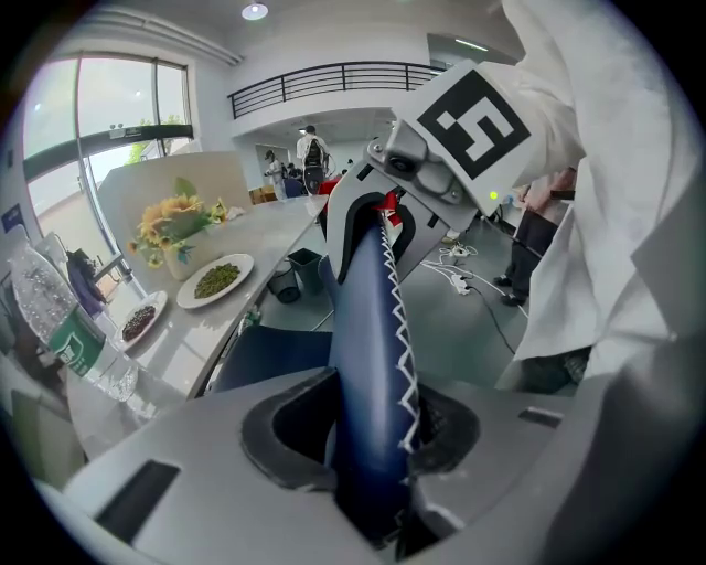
Quick one: depth of pixel [475, 257]? Tell me briefly.
The depth is 65.4 inches.
I'd like the distance from the camera to pixel [492, 351]. Tell me briefly.
Roughly 32.3 inches.
At what distance from the camera does pixel [260, 260] appear? Tell me briefly.
About 11.6 inches from the camera.
how far pixel [472, 334] from pixel [473, 233]
Tell me briefly.
Around 78.3 inches, point to point.
Need depth of pixel [510, 243] from the camera. Tell me briefly.
It's 76.9 inches away.
How far is it from pixel [510, 243] over to pixel [260, 260]? Tell me briefly.
I'd say 120.2 inches.
Which is farther out, pixel [355, 284] or pixel [472, 334]? Tell me briefly.
My answer is pixel [472, 334].
